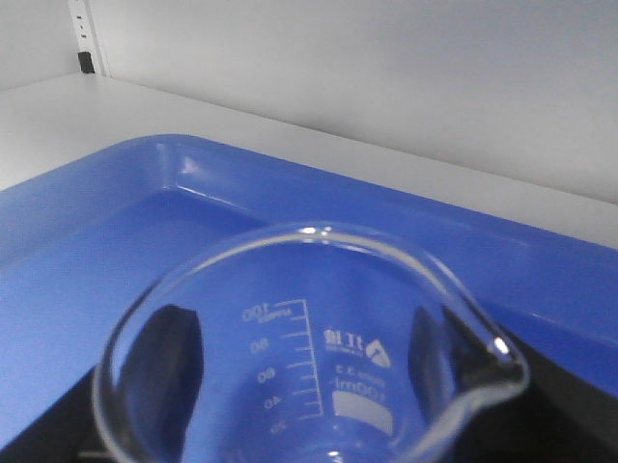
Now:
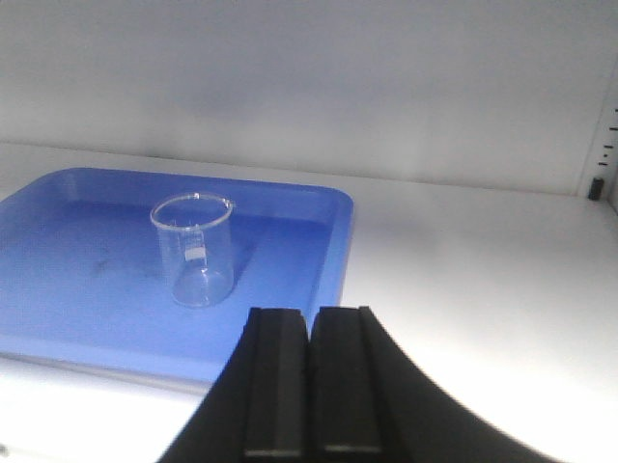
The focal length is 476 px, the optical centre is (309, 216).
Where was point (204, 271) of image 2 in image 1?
out of view
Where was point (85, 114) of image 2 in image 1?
[231, 51]
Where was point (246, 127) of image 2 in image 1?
[486, 99]
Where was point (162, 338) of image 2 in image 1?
out of view
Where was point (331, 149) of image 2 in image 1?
out of view
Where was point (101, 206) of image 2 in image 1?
[201, 209]
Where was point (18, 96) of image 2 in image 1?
[154, 18]
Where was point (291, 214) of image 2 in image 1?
[578, 323]
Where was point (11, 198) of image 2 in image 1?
[45, 174]
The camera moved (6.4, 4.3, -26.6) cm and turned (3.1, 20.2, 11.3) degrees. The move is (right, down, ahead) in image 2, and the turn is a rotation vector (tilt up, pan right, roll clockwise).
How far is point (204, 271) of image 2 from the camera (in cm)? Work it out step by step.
In image 1: out of view, so can't triangulate
Depth by eye ≈ 36.9 cm
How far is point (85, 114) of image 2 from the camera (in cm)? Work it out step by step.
In image 1: (231, 51)
Lens distortion: small
Corrected for the turn = (231, 51) rotated by (-3.1, -20.2, -11.3) degrees = (9, 96)
Shift in x = 9 − 85 = -76 px
Pixels from centre = 9 − 309 = -300 px
Depth = (focal length × move right − pixels from centre × move ahead) ÷ shift = (476 × 6.4 − (-300) × (-26.6)) ÷ (-76) = (3046.4 − 7980) ÷ (-76) = -4933.6 ÷ (-76) = 64.9 cm
